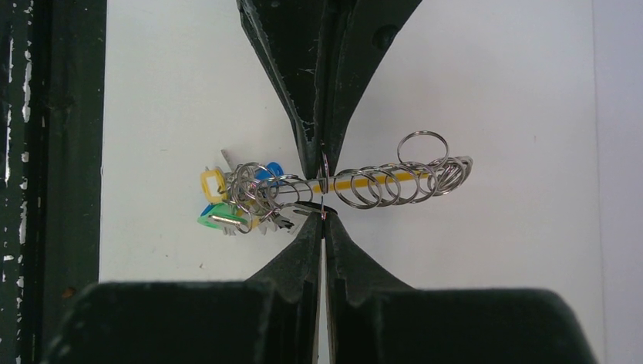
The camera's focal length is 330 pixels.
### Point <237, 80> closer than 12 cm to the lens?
no

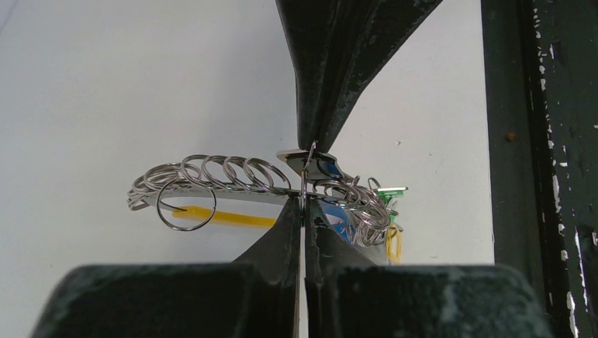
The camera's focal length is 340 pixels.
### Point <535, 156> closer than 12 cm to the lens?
no

